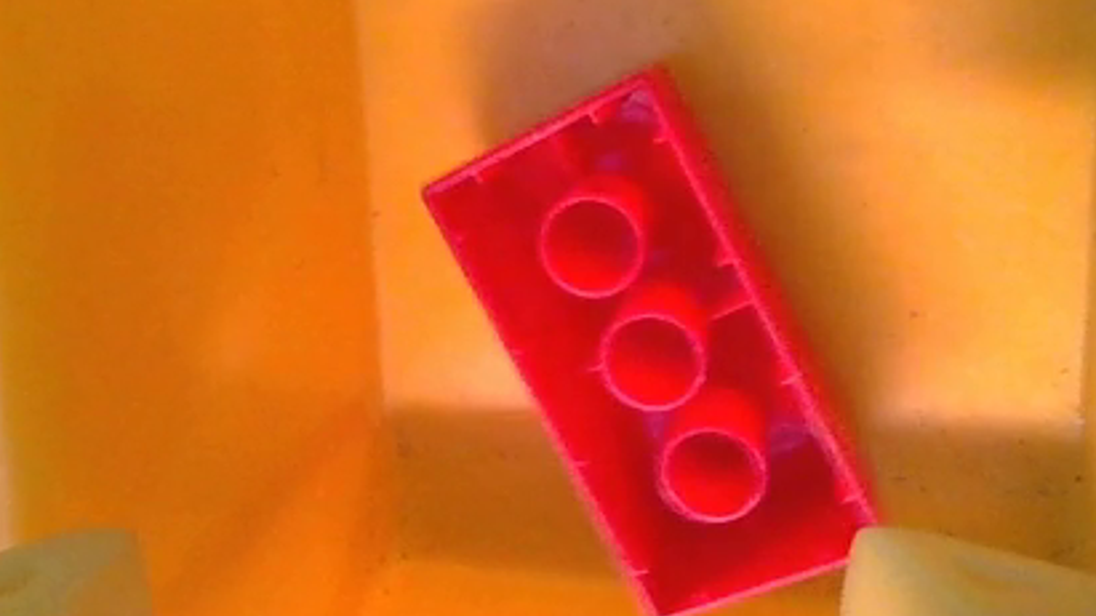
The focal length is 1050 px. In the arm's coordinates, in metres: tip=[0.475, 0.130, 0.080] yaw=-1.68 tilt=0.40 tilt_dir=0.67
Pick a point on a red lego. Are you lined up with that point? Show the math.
Red lego: at (606, 254)
Spot straight below the gripper: (576, 422)
Offset right in the picture: about 0.003 m
Offset up in the picture: about 0.020 m
Picture right, in the arm's axes = (cos(yaw), sin(yaw)) = (cos(-1.68), sin(-1.68)) = (-0.109, -0.994)
Picture up, in the arm's axes = (-sin(yaw), cos(yaw)) = (0.994, -0.109)
Move = offset right * picture right + offset up * picture up = 0.003 * (-0.109, -0.994) + 0.020 * (0.994, -0.109) = (0.020, -0.005) m
Target = tip + move = (0.475, 0.130) + (0.020, -0.005) = (0.495, 0.125) m
Distance to move = sqrt(0.020^2 + (-0.005)^2) = 0.021 m
Lined up (within 0.02 m)? 0.021 >= 0.02, so no
